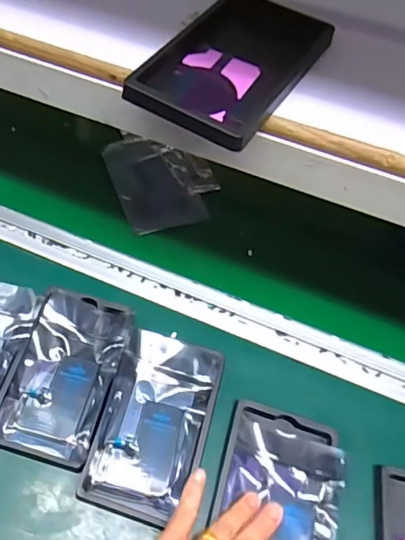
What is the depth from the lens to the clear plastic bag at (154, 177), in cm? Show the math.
Edge pixels: (111, 182), (218, 183)
Actual size across the line of sight: about 13.3 cm
Apparent size = sqrt((218 - 111)^2 + (183 - 182)^2) = 107 px
Focal length: about 490 px
Depth = focal length * actual size / apparent size = 490 * 13.3 / 107 = 60.9 cm
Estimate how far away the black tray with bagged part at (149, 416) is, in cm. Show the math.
Edge pixels: (185, 342), (125, 516)
Actual size across the line of sight: about 16.4 cm
Apparent size = sqrt((185 - 125)^2 + (516 - 342)^2) = 184 px
Depth = focal length * actual size / apparent size = 490 * 16.4 / 184 = 43.7 cm
